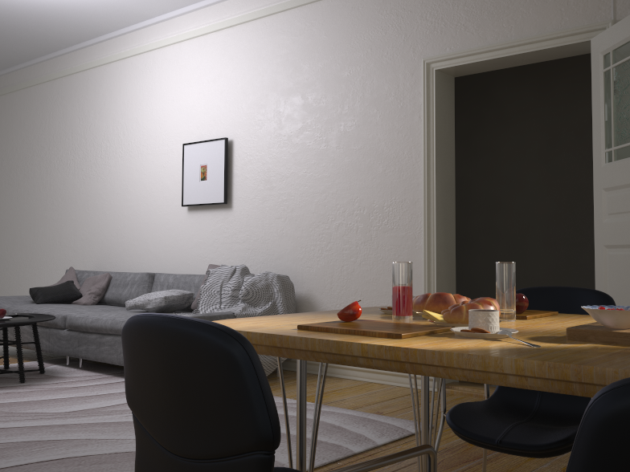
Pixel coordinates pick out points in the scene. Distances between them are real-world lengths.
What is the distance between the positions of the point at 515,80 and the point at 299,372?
716 cm

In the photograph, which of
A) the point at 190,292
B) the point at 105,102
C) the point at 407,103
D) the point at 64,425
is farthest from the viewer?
the point at 105,102

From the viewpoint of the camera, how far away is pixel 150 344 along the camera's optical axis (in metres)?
1.14

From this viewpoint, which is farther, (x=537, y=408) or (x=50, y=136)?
(x=50, y=136)

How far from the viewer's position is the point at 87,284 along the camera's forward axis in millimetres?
6730

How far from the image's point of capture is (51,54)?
317 inches

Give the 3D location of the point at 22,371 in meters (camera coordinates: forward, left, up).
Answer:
(4.96, 2.03, -0.94)

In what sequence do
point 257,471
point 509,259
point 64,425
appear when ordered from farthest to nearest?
point 509,259, point 64,425, point 257,471

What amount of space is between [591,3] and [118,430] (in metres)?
3.58

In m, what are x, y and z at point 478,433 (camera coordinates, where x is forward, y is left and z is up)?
(1.99, -0.45, -0.55)

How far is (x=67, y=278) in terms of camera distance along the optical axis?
22.6 ft

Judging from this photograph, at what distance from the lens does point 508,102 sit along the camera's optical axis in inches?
319

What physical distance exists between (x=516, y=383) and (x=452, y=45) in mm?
4019

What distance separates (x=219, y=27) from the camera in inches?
246

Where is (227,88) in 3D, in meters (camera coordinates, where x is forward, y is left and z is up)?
(6.20, 0.76, 1.29)

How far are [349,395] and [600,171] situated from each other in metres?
2.07

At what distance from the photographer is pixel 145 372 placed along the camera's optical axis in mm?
1180

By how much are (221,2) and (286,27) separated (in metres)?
0.88

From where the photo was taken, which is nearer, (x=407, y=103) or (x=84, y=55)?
(x=407, y=103)

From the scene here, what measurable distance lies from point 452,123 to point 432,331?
382 cm

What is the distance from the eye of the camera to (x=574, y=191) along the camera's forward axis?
760cm

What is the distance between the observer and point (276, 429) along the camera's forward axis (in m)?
1.02

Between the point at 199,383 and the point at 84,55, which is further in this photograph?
the point at 84,55
